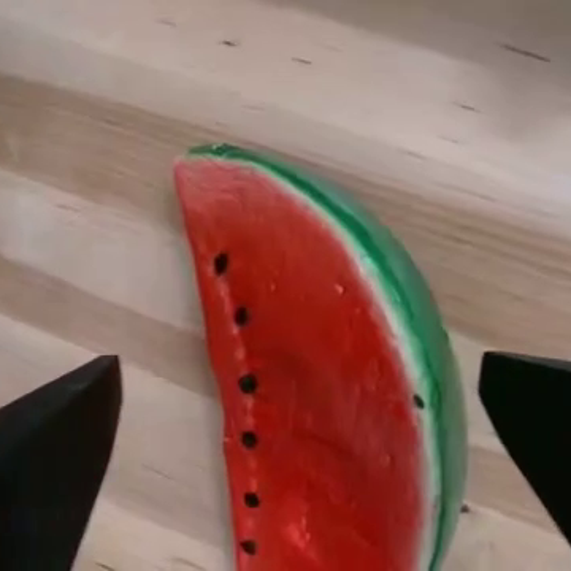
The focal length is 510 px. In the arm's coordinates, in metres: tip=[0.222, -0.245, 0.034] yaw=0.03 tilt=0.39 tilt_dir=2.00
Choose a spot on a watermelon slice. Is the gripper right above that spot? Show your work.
Watermelon slice: at (329, 343)
Spot straight below the gripper: (310, 360)
Offset right in the image ≈ 0.004 m
Offset up in the image ≈ 0.004 m
Image right, in the arm's axes = (cos(yaw), sin(yaw)) = (cos(0.03), sin(0.03)) = (1.000, 0.030)
Image up, in the arm's axes = (-sin(yaw), cos(yaw)) = (-0.030, 1.000)
Move = offset right * image right + offset up * image up = 0.004 * (1.000, 0.030) + 0.004 * (-0.030, 1.000) = (0.004, 0.004) m
Goal = tip + move = (0.222, -0.245) + (0.004, 0.004) = (0.226, -0.241) m
Distance to move = sqrt(0.004^2 + 0.004^2) = 0.006 m
Lined up (within 0.02 m)? 0.006 < 0.02, so yes
